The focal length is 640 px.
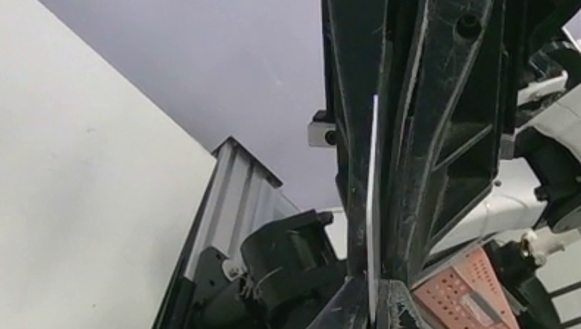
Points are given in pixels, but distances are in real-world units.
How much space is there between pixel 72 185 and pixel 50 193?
0.091 feet

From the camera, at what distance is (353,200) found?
18.4 centimetres

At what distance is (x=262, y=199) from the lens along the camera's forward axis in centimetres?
81.5

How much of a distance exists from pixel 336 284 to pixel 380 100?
32.7cm

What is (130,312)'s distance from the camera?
0.536 metres

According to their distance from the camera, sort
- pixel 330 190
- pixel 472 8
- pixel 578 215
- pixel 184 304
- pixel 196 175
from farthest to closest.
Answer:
pixel 330 190
pixel 196 175
pixel 184 304
pixel 578 215
pixel 472 8

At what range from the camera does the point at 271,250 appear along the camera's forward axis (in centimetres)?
51.0

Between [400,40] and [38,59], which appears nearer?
[400,40]

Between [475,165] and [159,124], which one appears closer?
[475,165]

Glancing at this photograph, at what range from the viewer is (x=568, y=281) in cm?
268.8

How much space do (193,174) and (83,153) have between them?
14.1 cm

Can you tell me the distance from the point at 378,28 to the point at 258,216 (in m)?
0.597

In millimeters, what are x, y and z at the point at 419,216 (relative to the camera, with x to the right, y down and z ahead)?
(36, 15, 176)

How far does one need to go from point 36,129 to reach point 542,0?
1.473 feet

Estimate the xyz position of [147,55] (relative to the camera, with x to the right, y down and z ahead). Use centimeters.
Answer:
(-15.8, -12.3, 78.1)

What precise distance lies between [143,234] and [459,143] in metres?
0.449

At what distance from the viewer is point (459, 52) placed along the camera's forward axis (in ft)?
0.606

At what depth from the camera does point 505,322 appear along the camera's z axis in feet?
3.384

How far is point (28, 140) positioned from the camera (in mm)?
579

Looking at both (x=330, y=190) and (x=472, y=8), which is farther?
(x=330, y=190)

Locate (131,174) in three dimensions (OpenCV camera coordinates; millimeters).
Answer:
(-150, 11, 654)

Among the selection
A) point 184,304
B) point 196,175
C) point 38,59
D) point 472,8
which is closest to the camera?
point 472,8

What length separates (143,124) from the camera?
723mm
